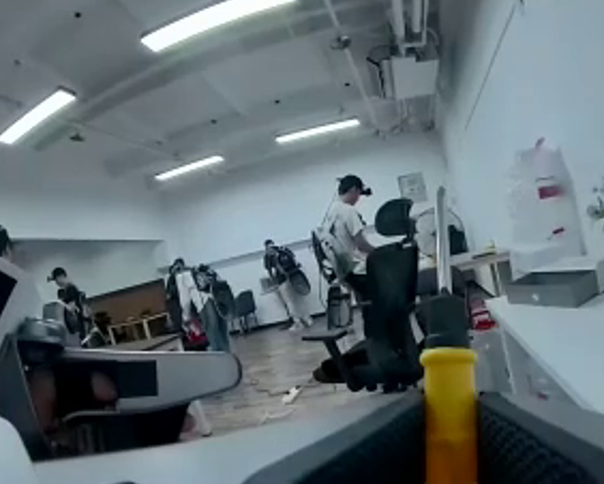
- Which is the more faraway one, the point at (243, 46) or the point at (564, 294)?
- The point at (243, 46).
- What's the spatial distance between the point at (585, 343) and the point at (410, 155) in millimeters?
- 5031 mm.
- The point at (585, 343) — depth in millimeters?
- 379 mm.
- Tell me the distance between the point at (564, 294) and the point at (570, 13). In millimeters, please.
- 1120 mm.
- Distance of the point at (352, 388) from the lens in millimeters?
- 1532 mm.
- Checking: how far is the point at (570, 13) from my camera right now in millimeters?
- 788 mm.
- Which is nearer to the camera, would you say: the point at (453, 414) or the point at (410, 155)?
- The point at (453, 414).
- Using depth, how far is the point at (243, 46) from the point at (453, 414) in millimeters?
- 4085 mm.
